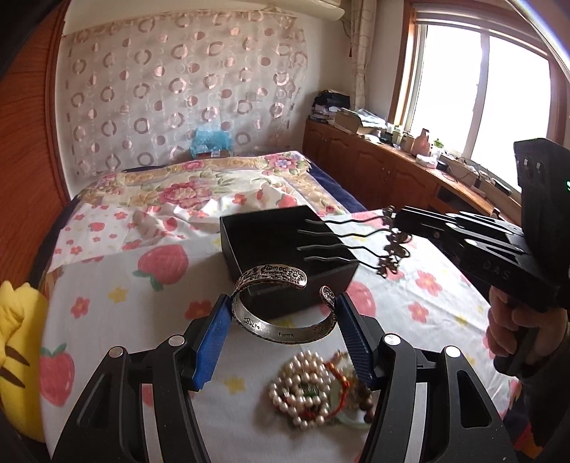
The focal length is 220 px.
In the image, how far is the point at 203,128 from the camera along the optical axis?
1684 millimetres

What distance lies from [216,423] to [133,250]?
259mm

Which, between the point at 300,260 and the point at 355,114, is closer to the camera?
the point at 300,260

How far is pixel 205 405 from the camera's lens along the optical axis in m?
0.143

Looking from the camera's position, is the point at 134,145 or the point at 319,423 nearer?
the point at 319,423

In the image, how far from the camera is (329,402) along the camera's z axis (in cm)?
15.4

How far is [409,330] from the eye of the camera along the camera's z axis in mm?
226

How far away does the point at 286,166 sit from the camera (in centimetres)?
130.2

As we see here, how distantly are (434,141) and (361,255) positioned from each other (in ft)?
4.934

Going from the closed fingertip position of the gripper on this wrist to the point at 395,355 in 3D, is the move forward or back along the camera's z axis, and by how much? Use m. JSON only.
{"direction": "back", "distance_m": 0.067}

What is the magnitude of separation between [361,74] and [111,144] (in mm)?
2344

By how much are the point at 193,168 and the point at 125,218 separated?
54.7 cm

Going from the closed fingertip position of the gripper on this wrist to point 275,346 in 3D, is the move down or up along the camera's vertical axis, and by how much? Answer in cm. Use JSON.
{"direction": "down", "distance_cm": 7.0}

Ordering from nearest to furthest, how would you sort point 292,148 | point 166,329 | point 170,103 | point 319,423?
1. point 319,423
2. point 166,329
3. point 170,103
4. point 292,148

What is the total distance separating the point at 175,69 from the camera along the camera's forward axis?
3.924ft

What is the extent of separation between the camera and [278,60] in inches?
58.04

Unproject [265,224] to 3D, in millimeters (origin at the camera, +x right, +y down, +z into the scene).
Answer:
(-25, -24, 294)

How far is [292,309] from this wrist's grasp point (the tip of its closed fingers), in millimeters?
105

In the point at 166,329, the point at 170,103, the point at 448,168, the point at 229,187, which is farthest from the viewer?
the point at 170,103

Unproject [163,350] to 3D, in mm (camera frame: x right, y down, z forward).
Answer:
(-46, 41, 66)

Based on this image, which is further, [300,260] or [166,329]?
[300,260]

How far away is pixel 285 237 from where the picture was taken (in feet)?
1.029

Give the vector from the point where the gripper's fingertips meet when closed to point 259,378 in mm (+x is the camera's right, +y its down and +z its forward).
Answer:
(-23, 91, 42)

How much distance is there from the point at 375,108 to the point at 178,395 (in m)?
2.259

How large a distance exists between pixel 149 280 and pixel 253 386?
0.590 ft

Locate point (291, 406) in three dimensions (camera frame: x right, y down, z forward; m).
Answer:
(0.006, 0.137, 0.144)

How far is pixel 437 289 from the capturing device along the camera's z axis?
286mm
